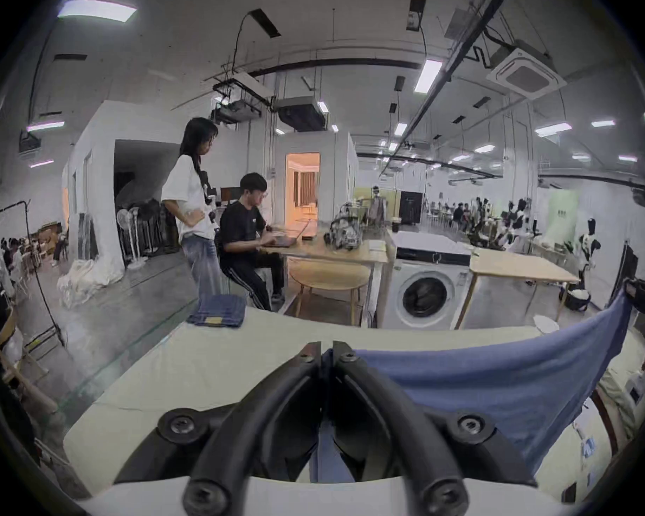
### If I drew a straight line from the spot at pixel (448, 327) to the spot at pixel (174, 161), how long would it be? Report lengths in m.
6.01

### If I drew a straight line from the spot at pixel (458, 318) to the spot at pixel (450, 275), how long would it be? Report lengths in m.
0.49

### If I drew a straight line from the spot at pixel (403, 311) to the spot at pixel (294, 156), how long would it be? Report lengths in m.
6.19

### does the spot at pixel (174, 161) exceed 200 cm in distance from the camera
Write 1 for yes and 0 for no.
1

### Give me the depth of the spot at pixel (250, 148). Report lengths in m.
5.27

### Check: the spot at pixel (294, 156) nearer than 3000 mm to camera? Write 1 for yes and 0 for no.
0

